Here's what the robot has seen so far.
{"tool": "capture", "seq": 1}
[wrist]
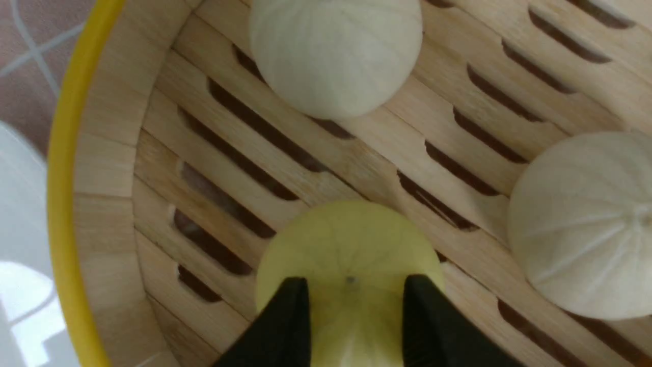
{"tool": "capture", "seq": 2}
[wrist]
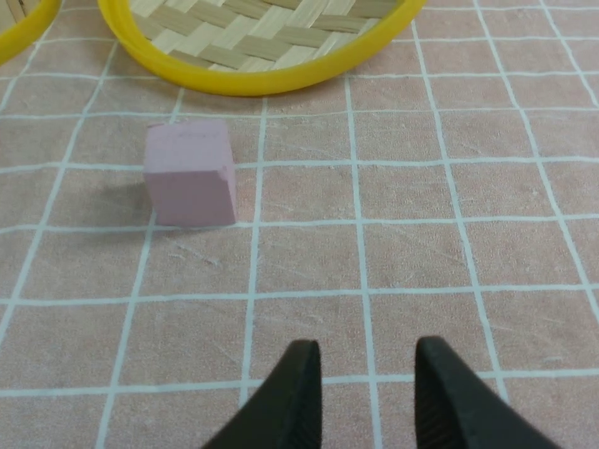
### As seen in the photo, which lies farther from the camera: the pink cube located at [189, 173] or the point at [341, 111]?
point at [341, 111]

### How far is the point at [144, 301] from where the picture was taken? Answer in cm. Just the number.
24.0

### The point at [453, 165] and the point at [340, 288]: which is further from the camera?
point at [453, 165]

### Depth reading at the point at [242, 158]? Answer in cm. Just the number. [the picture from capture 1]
16.1

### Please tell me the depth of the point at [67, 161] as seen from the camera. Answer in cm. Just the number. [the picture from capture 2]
29.8

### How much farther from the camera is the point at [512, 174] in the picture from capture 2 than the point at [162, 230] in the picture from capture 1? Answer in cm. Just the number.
12.4

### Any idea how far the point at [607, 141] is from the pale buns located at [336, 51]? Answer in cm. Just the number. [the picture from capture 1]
8.0

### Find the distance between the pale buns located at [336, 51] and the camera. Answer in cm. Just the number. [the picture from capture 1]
14.0

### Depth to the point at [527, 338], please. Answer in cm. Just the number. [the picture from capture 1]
14.7

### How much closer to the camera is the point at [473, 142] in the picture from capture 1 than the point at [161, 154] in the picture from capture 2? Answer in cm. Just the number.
9.6

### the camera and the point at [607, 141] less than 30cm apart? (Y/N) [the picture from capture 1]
Y

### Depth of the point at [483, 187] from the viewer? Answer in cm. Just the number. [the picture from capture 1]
15.4

